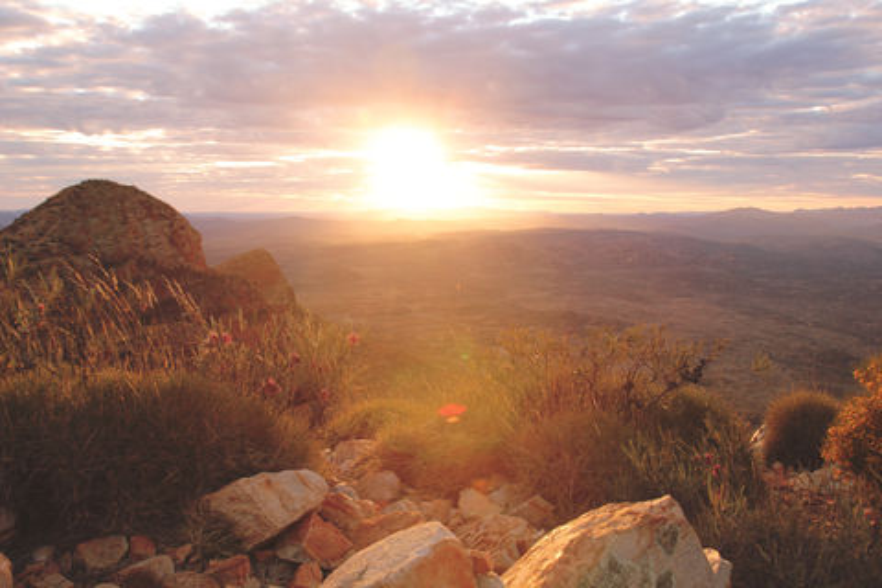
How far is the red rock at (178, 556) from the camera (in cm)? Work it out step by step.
Endpoints: (171, 560), (192, 546)
True span ≈ 12.4 cm
Span in pixels = √((192 - 171)² + (560 - 546)²) = 25 px
Focal length ≈ 590 px
Depth = focal length × true span / span in pixels = 590 × 12.4 / 25 = 292.6 cm
